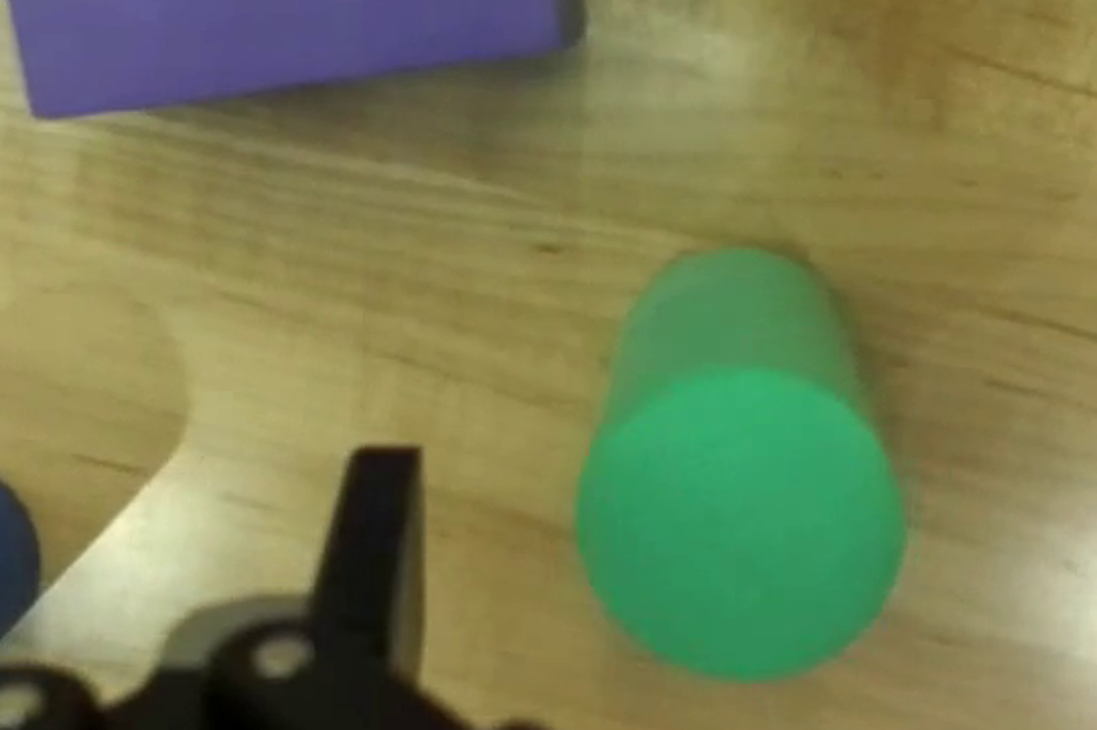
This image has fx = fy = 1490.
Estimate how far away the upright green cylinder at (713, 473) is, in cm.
17.0
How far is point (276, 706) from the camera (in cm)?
10.8
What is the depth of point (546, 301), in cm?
24.8
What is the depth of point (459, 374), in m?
0.25
